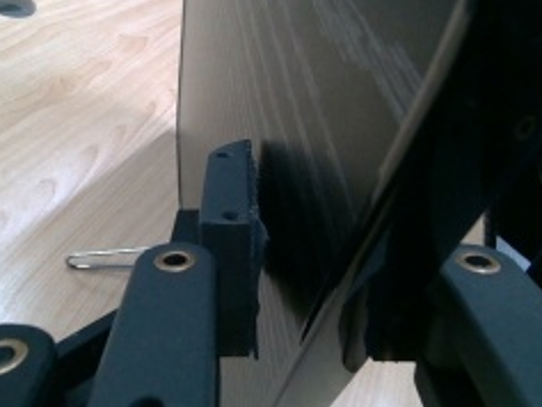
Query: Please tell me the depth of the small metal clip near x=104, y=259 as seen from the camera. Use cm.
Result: 31.2cm from the camera.
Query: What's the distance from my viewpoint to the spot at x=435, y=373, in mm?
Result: Around 78mm.
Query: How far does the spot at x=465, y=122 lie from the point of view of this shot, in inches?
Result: Depth: 2.0in.
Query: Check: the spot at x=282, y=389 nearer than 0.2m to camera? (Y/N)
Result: Y
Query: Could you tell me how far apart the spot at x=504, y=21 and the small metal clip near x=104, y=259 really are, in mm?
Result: Roughly 300mm.
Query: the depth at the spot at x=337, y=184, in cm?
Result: Approximately 7.0cm.
